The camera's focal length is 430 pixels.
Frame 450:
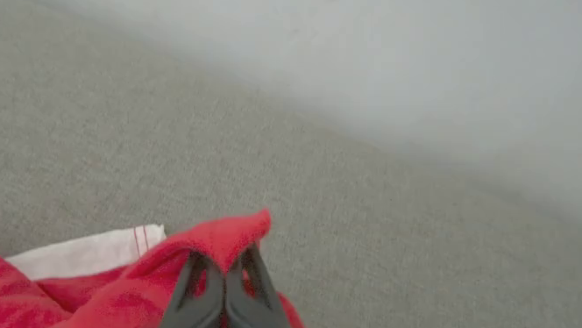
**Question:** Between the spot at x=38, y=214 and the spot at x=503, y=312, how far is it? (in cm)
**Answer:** approximately 26.3 cm

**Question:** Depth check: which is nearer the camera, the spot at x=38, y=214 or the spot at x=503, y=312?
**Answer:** the spot at x=38, y=214

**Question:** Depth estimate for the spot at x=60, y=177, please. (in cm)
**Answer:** approximately 23.1 cm

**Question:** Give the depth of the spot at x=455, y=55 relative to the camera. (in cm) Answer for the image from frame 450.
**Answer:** approximately 39.4 cm

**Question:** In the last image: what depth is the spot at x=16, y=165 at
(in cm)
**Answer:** approximately 22.8 cm

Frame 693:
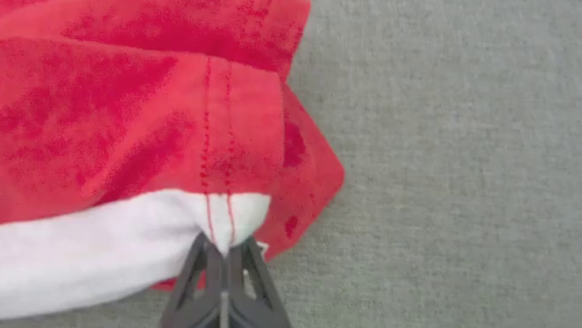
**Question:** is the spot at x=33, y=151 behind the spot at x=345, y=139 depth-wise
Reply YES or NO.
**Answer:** NO

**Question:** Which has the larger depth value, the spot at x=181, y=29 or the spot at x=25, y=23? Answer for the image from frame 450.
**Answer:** the spot at x=181, y=29

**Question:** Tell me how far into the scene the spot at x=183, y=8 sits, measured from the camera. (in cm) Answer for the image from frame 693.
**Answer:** approximately 13.7 cm

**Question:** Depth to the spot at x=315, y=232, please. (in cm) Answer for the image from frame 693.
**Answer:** approximately 14.6 cm

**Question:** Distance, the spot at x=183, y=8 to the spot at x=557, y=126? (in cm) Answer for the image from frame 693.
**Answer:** approximately 14.0 cm

